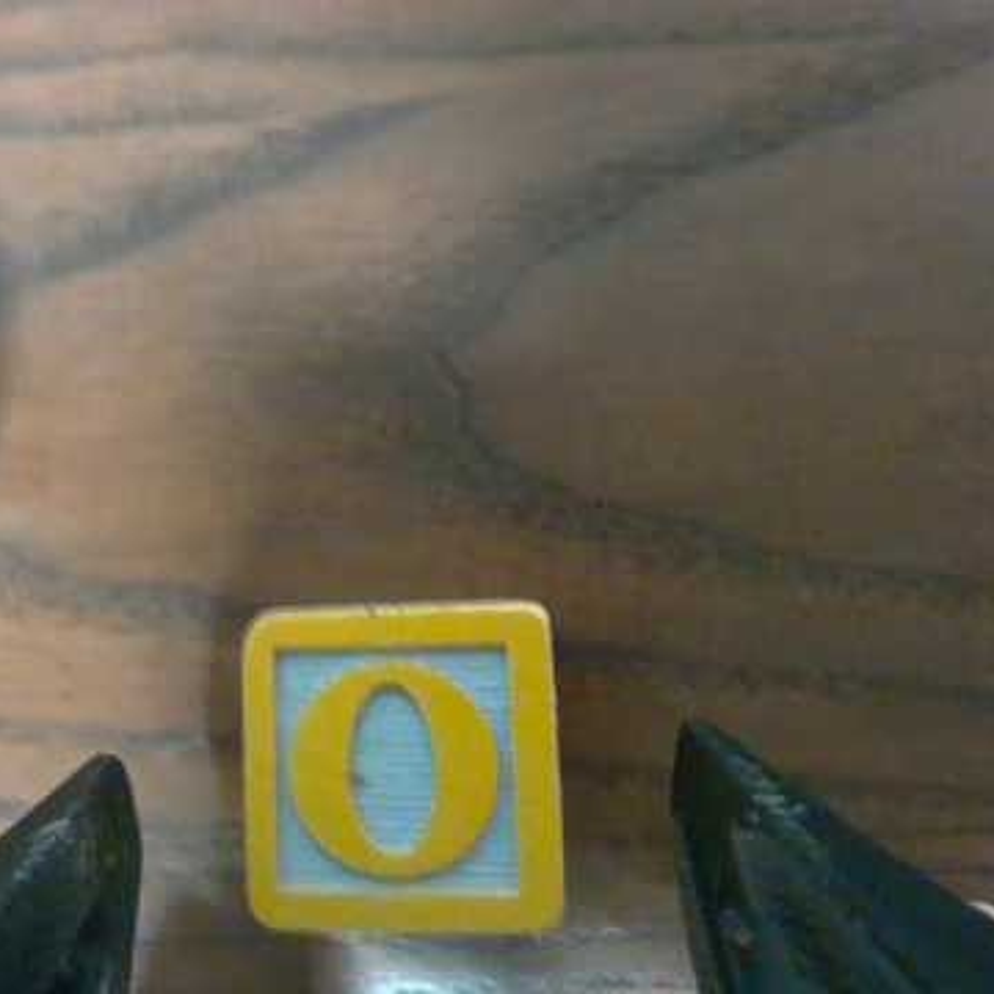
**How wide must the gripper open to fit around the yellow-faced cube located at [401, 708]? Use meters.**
Approx. 0.028 meters

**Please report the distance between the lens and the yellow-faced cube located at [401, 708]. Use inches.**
Approx. 3.3 inches

